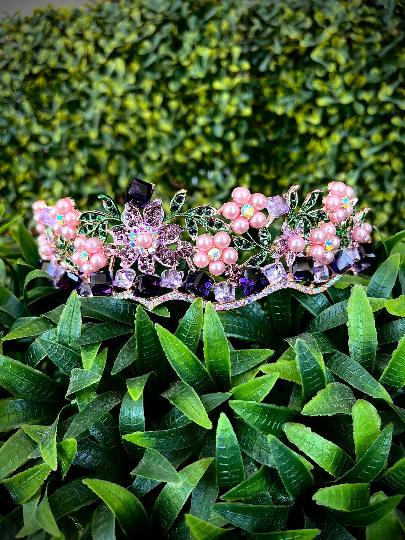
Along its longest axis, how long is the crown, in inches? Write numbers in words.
Six inches.

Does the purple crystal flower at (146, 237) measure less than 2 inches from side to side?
Yes.

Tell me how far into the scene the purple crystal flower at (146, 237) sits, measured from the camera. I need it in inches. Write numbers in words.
Eight inches.

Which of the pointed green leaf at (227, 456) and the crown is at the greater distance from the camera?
The crown.

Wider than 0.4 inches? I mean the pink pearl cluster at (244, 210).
Yes.

